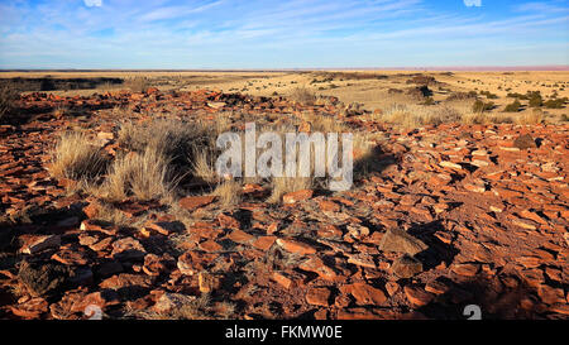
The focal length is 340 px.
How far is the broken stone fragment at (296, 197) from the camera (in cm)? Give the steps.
Endpoints: (282, 200), (313, 192)
True size ≈ 39.3 cm
Size in pixels = √((313 − 282)² + (200 − 192)²) = 32 px
Depth = focal length × true size ÷ size in pixels = 340 × 39.3 ÷ 32 = 417.6 cm
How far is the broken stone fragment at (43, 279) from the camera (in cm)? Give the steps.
Endpoints: (17, 275), (69, 276)
True size ≈ 36.4 cm
Size in pixels = √((69 − 17)² + (276 − 275)²) = 52 px
Depth = focal length × true size ÷ size in pixels = 340 × 36.4 ÷ 52 = 238.0 cm
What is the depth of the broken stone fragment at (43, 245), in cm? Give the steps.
Endpoints: (20, 250), (60, 237)
True size ≈ 36.2 cm
Size in pixels = √((60 − 20)² + (250 − 237)²) = 42 px
Depth = focal length × true size ÷ size in pixels = 340 × 36.2 ÷ 42 = 293.0 cm
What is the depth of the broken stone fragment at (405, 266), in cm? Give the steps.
Endpoints: (391, 267), (423, 267)
True size ≈ 24.3 cm
Size in pixels = 423 − 391 = 32 px
Depth = focal length × true size ÷ size in pixels = 340 × 24.3 ÷ 32 = 258.2 cm
